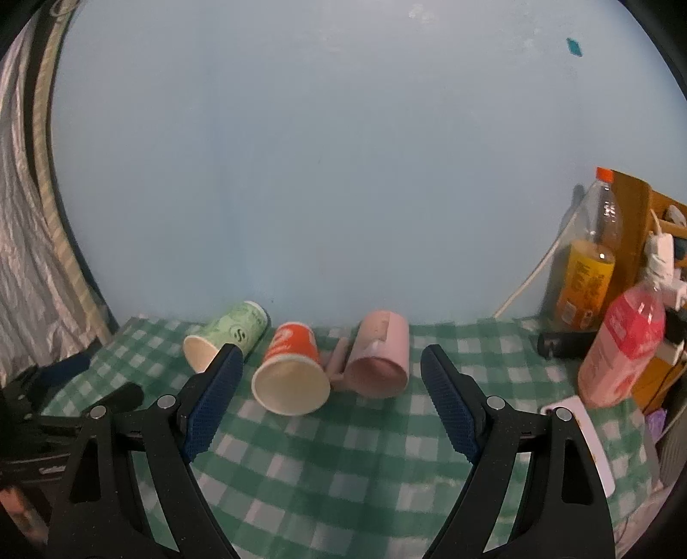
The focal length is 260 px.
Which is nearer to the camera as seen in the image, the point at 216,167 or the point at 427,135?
the point at 427,135

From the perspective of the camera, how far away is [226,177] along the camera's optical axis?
34.4 centimetres

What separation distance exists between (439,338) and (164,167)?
0.519m

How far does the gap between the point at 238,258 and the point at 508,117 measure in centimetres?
44.9

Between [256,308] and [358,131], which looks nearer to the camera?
[358,131]

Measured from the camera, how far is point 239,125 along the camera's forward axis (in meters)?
0.304

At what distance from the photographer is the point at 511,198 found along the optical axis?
0.967 ft

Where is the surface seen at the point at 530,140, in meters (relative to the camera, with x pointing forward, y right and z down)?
(0.248, 0.263, -0.187)

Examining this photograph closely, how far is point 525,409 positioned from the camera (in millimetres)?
231

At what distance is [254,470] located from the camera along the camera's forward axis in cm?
22.2

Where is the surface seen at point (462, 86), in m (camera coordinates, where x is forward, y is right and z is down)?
(0.236, 0.158, -0.238)

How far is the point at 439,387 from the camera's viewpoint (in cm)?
8.9

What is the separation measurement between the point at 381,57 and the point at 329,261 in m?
0.292

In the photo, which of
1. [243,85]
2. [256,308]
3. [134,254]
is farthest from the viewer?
[134,254]

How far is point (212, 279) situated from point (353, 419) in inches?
12.89

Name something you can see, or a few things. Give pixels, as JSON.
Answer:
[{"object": "orange drink bottle", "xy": [587, 266]}, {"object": "pink bottle", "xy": [621, 344]}, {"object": "phone", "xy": [597, 450]}]

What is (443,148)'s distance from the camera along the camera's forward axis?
283 millimetres

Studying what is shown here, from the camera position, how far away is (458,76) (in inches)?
9.03
